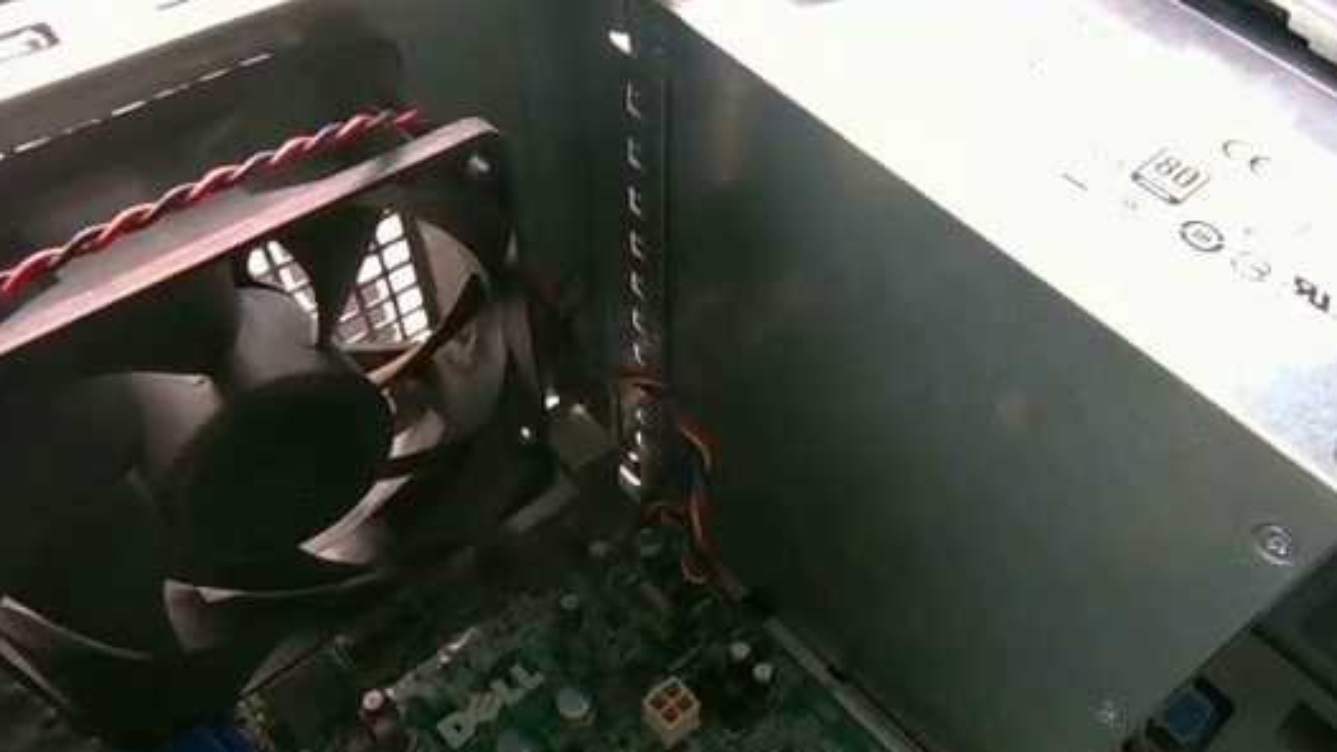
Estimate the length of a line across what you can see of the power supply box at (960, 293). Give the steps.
Real span: about 16.7 cm
Edge pixels: (721, 549), (1224, 14)
Span in pixels = sqrt((1224 - 721)^2 + (549 - 14)^2) = 734 px
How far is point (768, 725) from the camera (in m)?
0.245
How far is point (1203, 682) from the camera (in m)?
0.273
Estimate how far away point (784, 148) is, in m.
0.161
